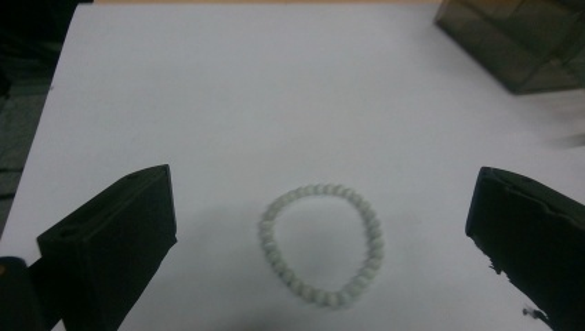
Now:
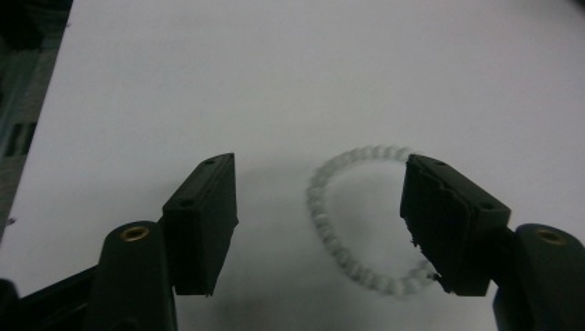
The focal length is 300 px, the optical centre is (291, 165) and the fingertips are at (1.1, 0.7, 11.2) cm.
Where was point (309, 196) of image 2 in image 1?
[260, 228]
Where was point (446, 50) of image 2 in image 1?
[376, 102]
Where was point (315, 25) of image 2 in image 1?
[267, 82]
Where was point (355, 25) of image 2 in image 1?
[301, 81]
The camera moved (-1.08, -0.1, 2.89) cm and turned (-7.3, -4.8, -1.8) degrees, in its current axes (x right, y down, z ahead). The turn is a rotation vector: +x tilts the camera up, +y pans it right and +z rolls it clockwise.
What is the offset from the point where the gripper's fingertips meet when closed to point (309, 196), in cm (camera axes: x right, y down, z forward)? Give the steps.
Match in image 1: (260, 228)
Lens distortion: small
Corrected for the turn = (260, 228) rotated by (7.3, 4.8, 1.8) degrees = (284, 188)
Parallax in x = 284 − 309 = -25 px
Pixels from centre = 284 − 291 = -7 px
Depth = (focal length × move right − pixels from centre × move ahead) ÷ parallax = (300 × (-1.08) − (-7) × 2.89) ÷ (-25) = (-324 − (-20.23)) ÷ (-25) = -303.77 ÷ (-25) = 12.2 cm
Right of the camera = (x − centre x) × depth ÷ focal length = (309 − 291) × 12.2 ÷ 300 = 0.7 cm
Down from the camera = (y − centre y) × depth ÷ focal length = (196 − 165) × 12.2 ÷ 300 = 1.3 cm
From the fingertips = (right, down, depth) − fingertips = (0.7, 1.3, 12.2) − (1.1, 0.7, 11.2) = (-0.4, 0.6, 1.0) cm
Would closing now pinch that exact spot? maybe
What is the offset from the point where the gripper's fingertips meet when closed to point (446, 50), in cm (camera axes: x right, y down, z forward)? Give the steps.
Match in image 1: (376, 102)
Lens distortion: small
Corrected for the turn = (376, 102) rotated by (7.3, 4.8, 1.8) degrees = (410, 62)
Parallax in x = 410 − 446 = -36 px
Pixels from centre = 410 − 291 = 119 px
Depth = (focal length × move right − pixels from centre × move ahead) ÷ parallax = (300 × (-1.08) − 119 × 2.89) ÷ (-36) = (-324 − 343.91) ÷ (-36) = -667.91 ÷ (-36) = 18.6 cm
Right of the camera = (x − centre x) × depth ÷ focal length = (446 − 291) × 18.6 ÷ 300 = 9.6 cm
Down from the camera = (y − centre y) × depth ÷ focal length = (50 − 165) × 18.6 ÷ 300 = -7.1 cm
From the fingertips = (right, down, depth) − fingertips = (9.6, -7.1, 18.6) − (1.1, 0.7, 11.2) = (8.5, -7.8, 7.4) cm
Would closing now pinch that exact spot? no
